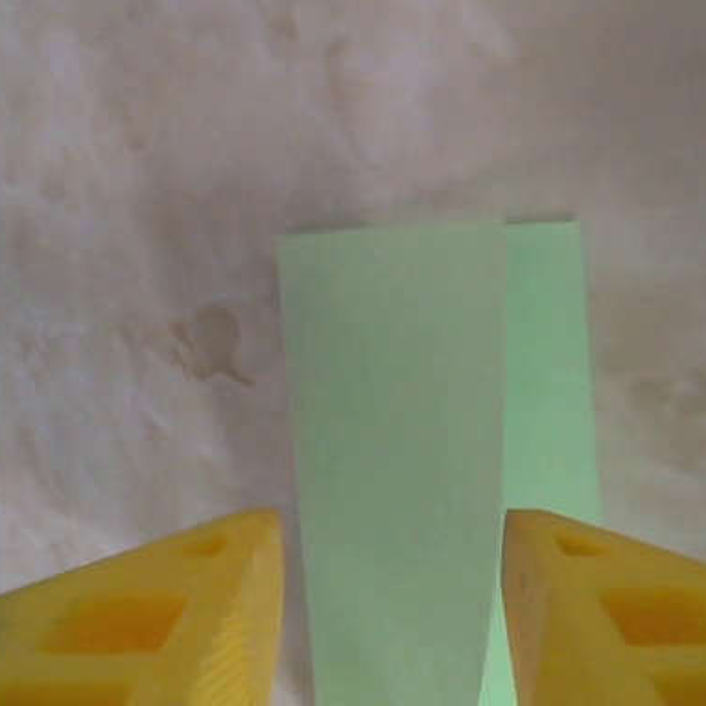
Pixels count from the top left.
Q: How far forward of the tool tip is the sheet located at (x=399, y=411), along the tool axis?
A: about 0.09 m
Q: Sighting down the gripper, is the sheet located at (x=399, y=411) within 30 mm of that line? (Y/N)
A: N
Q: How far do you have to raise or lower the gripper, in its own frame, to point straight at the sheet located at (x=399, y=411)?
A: down by 0.05 m
